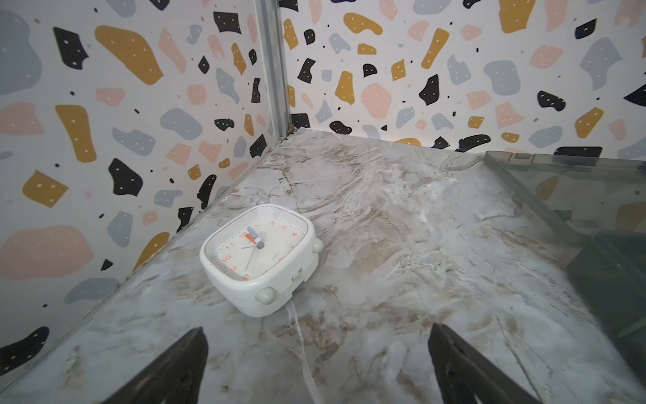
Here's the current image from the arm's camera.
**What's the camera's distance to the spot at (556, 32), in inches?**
11.9in from the camera.

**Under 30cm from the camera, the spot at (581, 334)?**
Yep

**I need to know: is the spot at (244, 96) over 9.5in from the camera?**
Yep

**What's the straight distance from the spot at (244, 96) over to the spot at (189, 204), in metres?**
Around 0.206m, point to point.

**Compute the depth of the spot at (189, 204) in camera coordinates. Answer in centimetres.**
It's 35.4cm away.

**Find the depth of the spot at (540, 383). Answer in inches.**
I'd say 6.2in.

